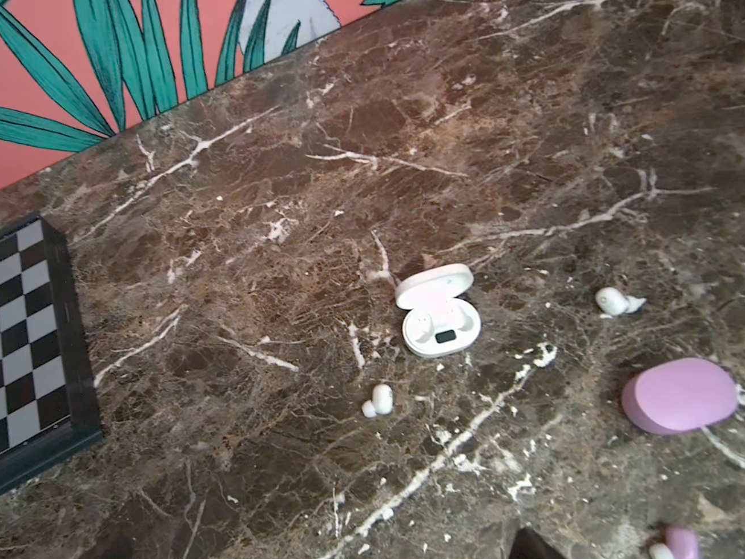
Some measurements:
### Stitching this image onto the right end of a panorama, would the checkered board at x=13, y=379 sit nearer the stitch line than the far edge?
yes

### Which half, top or bottom, does the checkered board at x=13, y=379 occupy after the frame is given a three-quarter turn clockwise?
bottom

### Which way should the lilac case at x=683, y=395 slide to get closer to the centre of the photo, right or left?
left

### Should a rope on the lilac case at x=683, y=395 be pulled rightwards to centre it in the frame?
no

